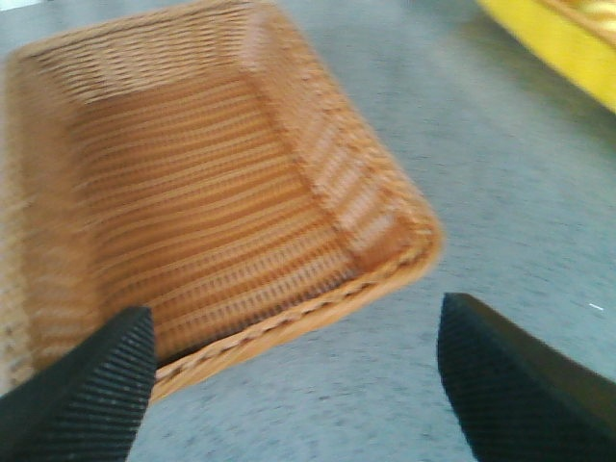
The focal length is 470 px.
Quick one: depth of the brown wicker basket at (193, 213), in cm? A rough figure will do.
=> About 36 centimeters from the camera.
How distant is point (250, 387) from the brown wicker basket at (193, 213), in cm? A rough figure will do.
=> About 14 centimeters apart.
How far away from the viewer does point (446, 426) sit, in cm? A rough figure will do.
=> Somewhere near 27 centimeters.
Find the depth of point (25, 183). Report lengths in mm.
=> Approximately 312 millimeters.
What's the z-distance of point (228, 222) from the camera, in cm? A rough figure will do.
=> Estimated at 35 centimeters.
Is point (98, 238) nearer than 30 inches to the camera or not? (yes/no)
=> Yes
